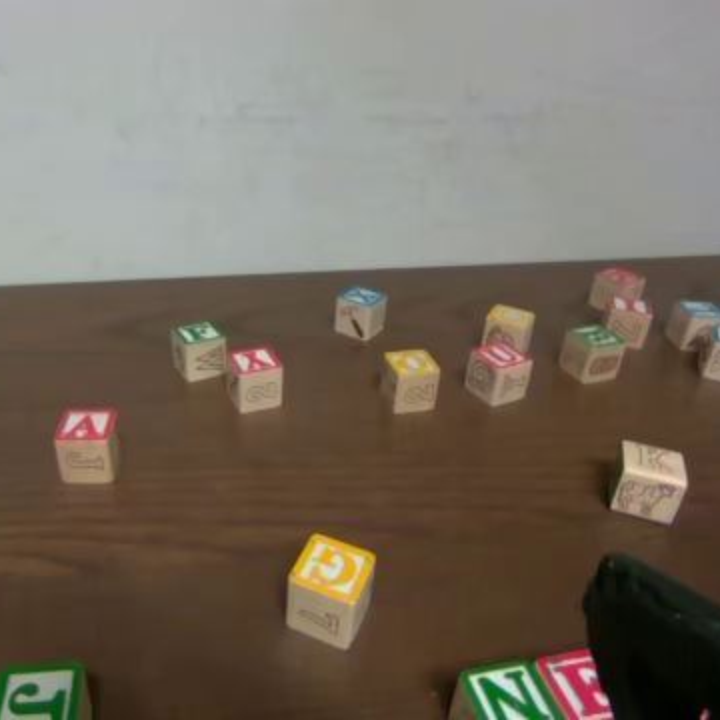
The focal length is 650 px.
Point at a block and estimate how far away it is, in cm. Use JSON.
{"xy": [333, 573], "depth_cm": 27.6}
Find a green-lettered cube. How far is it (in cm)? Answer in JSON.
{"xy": [39, 693], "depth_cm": 22.7}
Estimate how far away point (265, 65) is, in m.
0.539
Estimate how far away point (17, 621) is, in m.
0.289
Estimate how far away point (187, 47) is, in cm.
52.4
